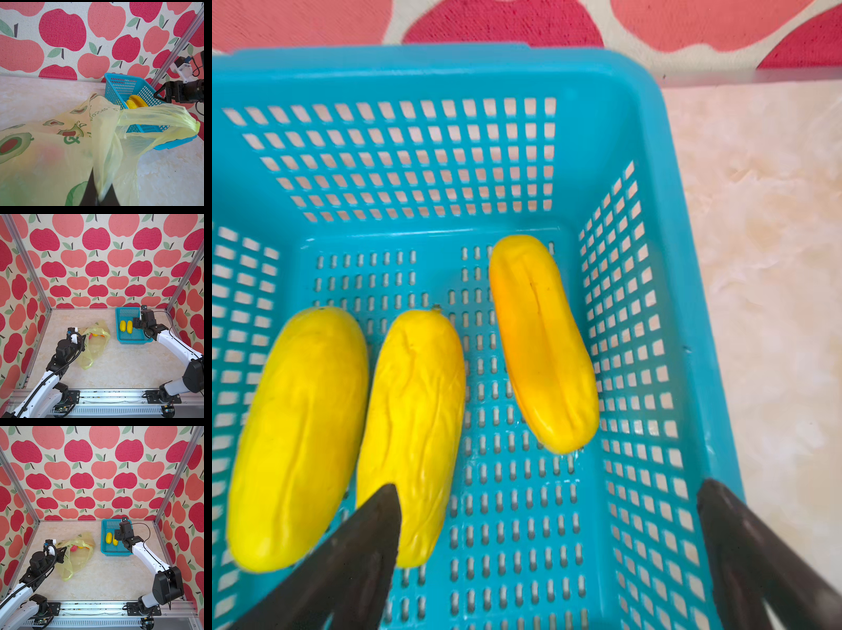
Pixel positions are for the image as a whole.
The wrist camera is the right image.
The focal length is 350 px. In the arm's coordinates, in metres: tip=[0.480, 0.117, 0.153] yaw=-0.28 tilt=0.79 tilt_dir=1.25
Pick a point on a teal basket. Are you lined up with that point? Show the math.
Teal basket: at (368, 60)
Going straight down, the gripper lands at: (537, 465)
Error right in the picture ≈ -0.082 m
Error up in the picture ≈ 0.167 m
Picture right, in the arm's axes = (cos(yaw), sin(yaw)) = (cos(-0.28), sin(-0.28)) = (0.961, -0.276)
Picture up, in the arm's axes = (-sin(yaw), cos(yaw)) = (0.276, 0.961)
Move = error right × picture right + error up × picture up = -0.082 × (0.961, -0.276) + 0.167 × (0.276, 0.961) = (-0.033, 0.183) m
New position = tip + move = (0.480, 0.117) + (-0.033, 0.183) = (0.447, 0.300) m
Distance to move = √((-0.033)² + 0.183²) = 0.186 m
Lined up (within 0.02 m)? 0.186 ≥ 0.02, so no
